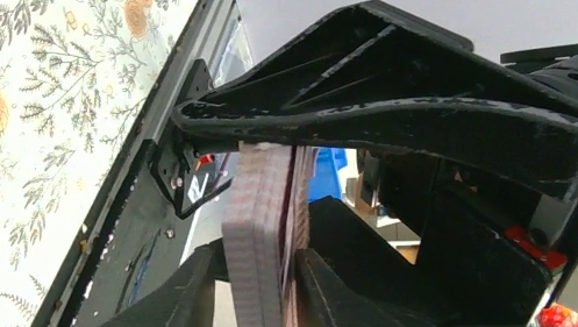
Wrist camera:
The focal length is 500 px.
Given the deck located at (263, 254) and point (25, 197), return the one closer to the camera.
The deck located at (263, 254).

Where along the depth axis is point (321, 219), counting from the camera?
~22.6 cm.

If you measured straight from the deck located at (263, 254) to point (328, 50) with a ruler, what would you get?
~8.9 cm.

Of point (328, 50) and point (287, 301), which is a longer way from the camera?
Point (328, 50).

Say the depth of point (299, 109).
~16.0 cm.

